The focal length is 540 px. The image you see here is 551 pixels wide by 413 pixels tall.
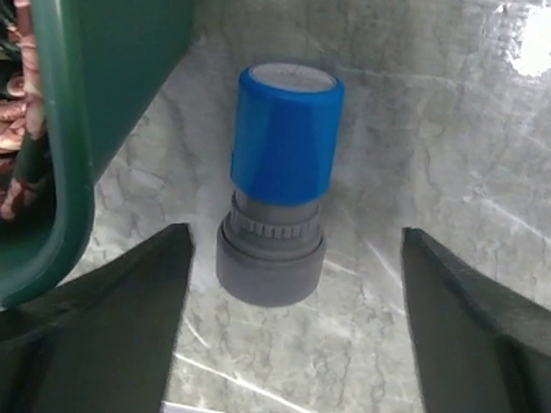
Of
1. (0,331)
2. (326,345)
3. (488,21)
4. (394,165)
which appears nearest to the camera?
(0,331)

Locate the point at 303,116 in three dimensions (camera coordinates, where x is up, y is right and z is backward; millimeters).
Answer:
(22, 7, -129)

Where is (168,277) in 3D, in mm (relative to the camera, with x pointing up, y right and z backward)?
(-17, -25, -131)

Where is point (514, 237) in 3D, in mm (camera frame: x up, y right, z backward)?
(-10, 78, -169)

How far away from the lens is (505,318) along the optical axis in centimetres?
8.3

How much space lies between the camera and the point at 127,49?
0.10 metres

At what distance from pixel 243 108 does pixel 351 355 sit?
0.12m

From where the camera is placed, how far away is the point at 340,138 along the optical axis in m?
0.16

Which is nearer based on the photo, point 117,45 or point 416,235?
point 117,45

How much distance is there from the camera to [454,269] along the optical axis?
10.8 cm

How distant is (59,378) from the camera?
0.08 meters

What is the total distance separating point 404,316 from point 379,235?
38 mm

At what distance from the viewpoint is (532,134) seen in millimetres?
148

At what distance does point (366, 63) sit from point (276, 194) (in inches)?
1.75

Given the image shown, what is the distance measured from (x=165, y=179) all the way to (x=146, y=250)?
0.06 metres

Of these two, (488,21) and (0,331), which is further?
(488,21)

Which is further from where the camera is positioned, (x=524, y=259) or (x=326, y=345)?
(x=326, y=345)

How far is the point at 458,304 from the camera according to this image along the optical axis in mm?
91

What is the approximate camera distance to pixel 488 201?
0.16 meters

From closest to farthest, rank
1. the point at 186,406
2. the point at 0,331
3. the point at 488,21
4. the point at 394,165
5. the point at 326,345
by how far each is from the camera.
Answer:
the point at 0,331 → the point at 488,21 → the point at 394,165 → the point at 326,345 → the point at 186,406

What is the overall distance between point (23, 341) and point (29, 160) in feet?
0.10

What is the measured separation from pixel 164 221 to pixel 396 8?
4.10 inches

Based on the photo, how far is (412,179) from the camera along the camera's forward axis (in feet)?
0.53
